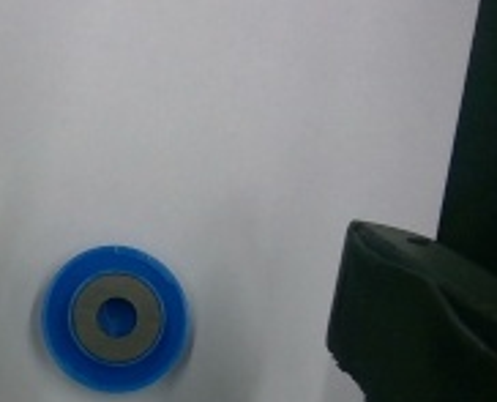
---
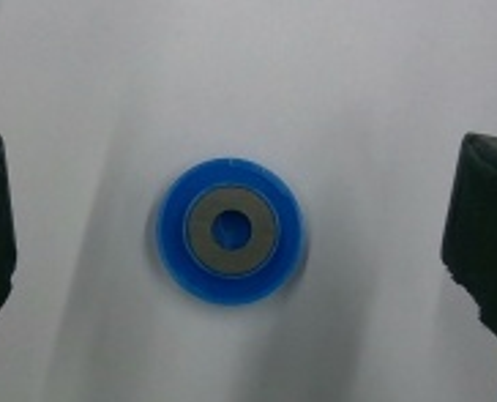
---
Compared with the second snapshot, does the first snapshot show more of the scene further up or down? up
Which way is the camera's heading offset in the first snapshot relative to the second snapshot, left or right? right
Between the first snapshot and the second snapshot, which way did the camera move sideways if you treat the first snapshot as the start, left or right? left
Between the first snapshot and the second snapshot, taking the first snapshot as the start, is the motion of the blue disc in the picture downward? no
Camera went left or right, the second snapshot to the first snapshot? right
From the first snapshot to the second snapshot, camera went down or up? down
